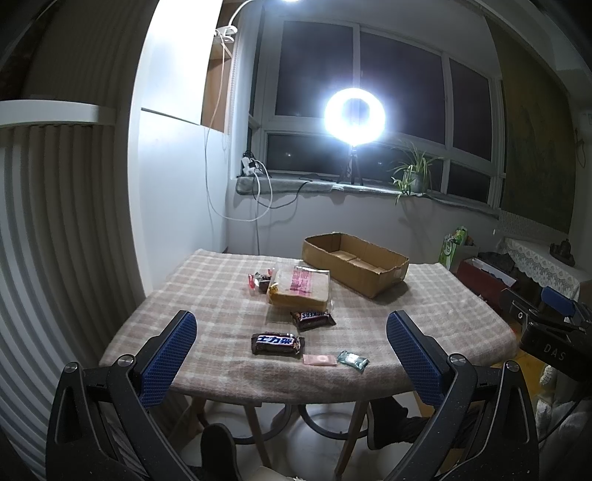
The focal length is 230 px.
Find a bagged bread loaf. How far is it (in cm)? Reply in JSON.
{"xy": [296, 288], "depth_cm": 39.0}
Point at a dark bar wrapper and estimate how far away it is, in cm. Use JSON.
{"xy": [266, 343], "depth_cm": 30.6}
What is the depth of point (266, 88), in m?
1.423
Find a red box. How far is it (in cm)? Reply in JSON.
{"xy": [481, 278], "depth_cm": 74.8}
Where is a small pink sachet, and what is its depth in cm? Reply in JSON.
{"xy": [311, 359], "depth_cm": 29.5}
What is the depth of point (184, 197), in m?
0.578
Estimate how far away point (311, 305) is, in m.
0.381
